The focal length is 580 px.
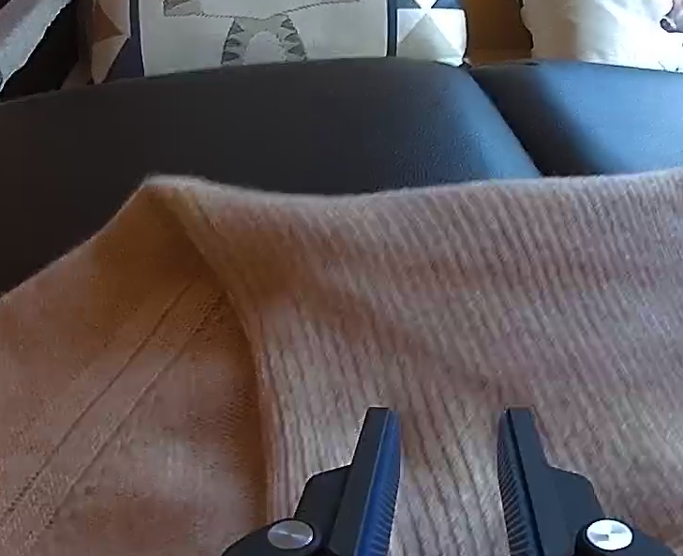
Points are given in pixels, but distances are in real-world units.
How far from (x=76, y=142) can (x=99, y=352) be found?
0.168 meters

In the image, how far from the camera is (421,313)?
0.172 metres

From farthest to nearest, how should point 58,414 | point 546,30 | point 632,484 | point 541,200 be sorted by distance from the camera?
point 546,30 → point 541,200 → point 58,414 → point 632,484

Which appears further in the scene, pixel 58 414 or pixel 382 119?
pixel 382 119

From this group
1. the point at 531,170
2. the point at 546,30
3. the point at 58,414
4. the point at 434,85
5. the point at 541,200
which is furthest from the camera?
the point at 546,30

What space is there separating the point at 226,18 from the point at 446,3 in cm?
28.8

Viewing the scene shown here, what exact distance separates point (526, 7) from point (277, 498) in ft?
2.532

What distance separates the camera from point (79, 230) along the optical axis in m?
0.245

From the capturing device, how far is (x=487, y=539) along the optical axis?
12.8 cm

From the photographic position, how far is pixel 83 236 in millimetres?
241

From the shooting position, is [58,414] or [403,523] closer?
[403,523]

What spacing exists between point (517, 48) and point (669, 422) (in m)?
0.783

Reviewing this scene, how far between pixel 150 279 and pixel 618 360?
15.9 centimetres

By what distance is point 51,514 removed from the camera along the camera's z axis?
0.143 metres

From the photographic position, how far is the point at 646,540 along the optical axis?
6.9 cm

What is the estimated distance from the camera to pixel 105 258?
20.4 centimetres

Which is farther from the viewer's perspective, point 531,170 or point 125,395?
point 531,170

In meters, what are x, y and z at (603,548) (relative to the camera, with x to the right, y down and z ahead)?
(0.036, 0.039, 0.069)

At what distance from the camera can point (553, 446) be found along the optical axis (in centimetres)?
14.2

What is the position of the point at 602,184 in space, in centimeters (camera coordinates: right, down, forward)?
(10.1, -3.7, 20.5)

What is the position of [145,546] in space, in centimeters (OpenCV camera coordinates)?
(-5.5, 7.1, 13.7)

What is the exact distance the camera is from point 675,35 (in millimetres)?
676

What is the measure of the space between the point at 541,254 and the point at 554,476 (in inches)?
4.22
